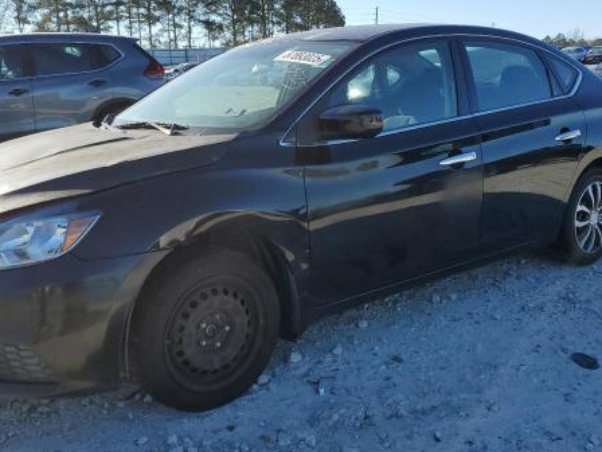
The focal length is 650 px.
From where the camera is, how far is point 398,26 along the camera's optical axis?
3759 mm

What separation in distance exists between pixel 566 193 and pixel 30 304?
3423mm

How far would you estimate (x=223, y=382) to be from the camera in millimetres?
2906

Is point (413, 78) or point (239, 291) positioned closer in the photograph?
point (239, 291)

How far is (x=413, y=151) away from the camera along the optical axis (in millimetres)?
3401

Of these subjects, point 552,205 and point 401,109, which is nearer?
point 401,109

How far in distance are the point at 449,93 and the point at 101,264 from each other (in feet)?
7.27

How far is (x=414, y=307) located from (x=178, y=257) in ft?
5.94

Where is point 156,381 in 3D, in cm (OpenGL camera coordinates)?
(-59, -64, -268)

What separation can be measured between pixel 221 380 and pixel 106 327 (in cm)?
63

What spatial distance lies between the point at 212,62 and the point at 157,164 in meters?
1.62

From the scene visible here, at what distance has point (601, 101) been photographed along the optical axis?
4569mm

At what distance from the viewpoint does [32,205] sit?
8.07 feet

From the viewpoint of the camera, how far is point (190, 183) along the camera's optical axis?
8.87ft

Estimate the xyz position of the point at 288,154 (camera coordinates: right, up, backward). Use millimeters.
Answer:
(-59, 331, -2996)

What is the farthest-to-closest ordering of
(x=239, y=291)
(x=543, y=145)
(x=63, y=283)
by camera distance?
(x=543, y=145), (x=239, y=291), (x=63, y=283)

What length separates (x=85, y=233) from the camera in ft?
8.05

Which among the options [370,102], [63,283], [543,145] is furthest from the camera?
[543,145]

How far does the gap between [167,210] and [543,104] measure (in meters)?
2.72

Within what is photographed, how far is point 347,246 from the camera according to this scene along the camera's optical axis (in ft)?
10.4

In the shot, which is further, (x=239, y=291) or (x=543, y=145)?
(x=543, y=145)

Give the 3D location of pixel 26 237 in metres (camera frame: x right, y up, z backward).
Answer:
(-1.03, -0.04, -2.42)

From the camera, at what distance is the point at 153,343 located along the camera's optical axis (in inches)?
104
